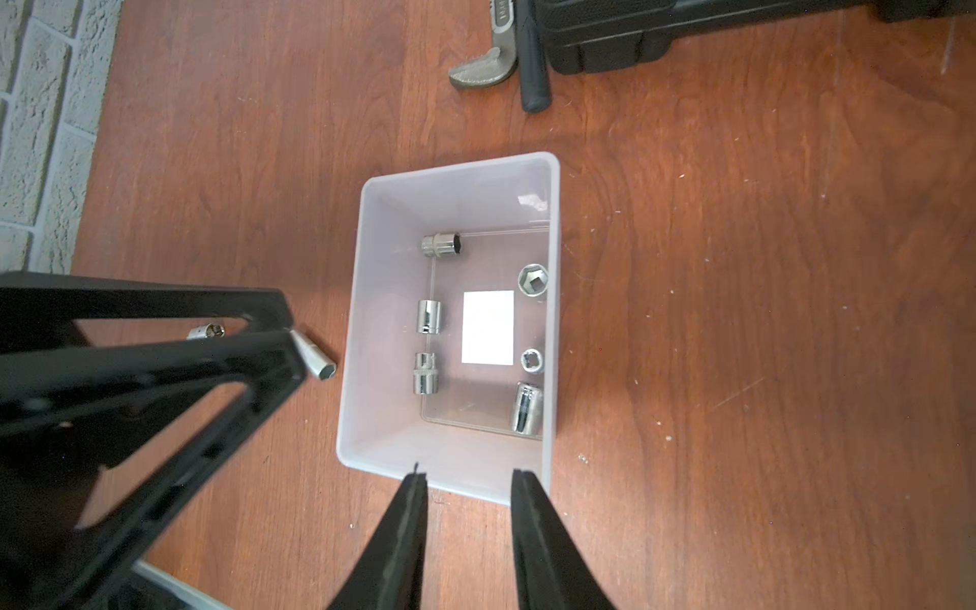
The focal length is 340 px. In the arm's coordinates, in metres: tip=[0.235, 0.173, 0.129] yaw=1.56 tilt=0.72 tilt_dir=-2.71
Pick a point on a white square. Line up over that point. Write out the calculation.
White square: at (489, 308)
Where the gripper would land: (542, 428)
Gap right in the image ≈ -0.035 m
Gap up in the image ≈ 0.069 m
Image right, in the arm's axes = (cos(yaw), sin(yaw)) = (cos(1.56), sin(1.56)) = (0.011, 1.000)
Image up, in the arm's axes = (-sin(yaw), cos(yaw)) = (-1.000, 0.011)
Move = gap right × image right + gap up × image up = -0.035 × (0.011, 1.000) + 0.069 × (-1.000, 0.011) = (-0.069, -0.034) m
Goal = tip + move = (0.235, 0.173) + (-0.069, -0.034) = (0.166, 0.139) m
Distance to move = √((-0.069)² + (-0.034)²) = 0.077 m
Lined up before the move (within 0.02 m)? 0.077 ≥ 0.02, so no
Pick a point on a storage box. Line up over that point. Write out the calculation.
Storage box: at (493, 200)
Where the gripper would land: (542, 428)
Gap right in the image ≈ -0.019 m
Gap up in the image ≈ 0.121 m
Image right, in the arm's axes = (cos(yaw), sin(yaw)) = (cos(1.56), sin(1.56)) = (0.011, 1.000)
Image up, in the arm's axes = (-sin(yaw), cos(yaw)) = (-1.000, 0.011)
Move = gap right × image right + gap up × image up = -0.019 × (0.011, 1.000) + 0.121 × (-1.000, 0.011) = (-0.121, -0.018) m
Goal = tip + move = (0.235, 0.173) + (-0.121, -0.018) = (0.114, 0.155) m
Distance to move = √((-0.121)² + (-0.018)²) = 0.122 m
Lined up before the move (within 0.02 m)? 0.122 ≥ 0.02, so no
